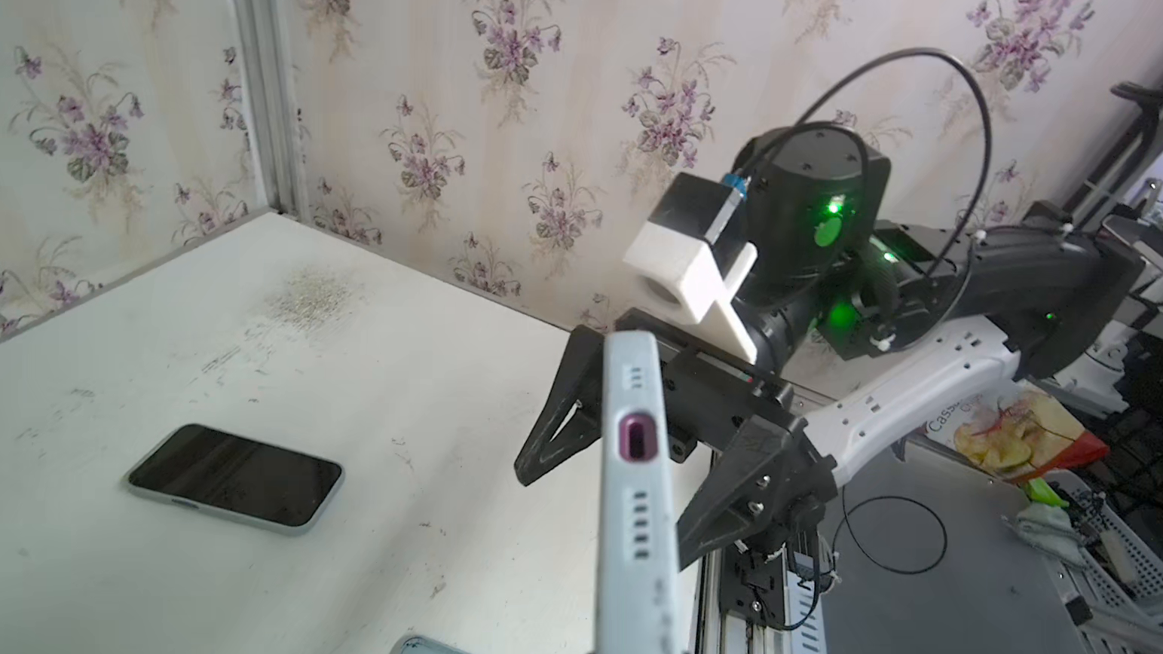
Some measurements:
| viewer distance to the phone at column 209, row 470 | 444 mm. |
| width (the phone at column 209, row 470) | 75 mm. |
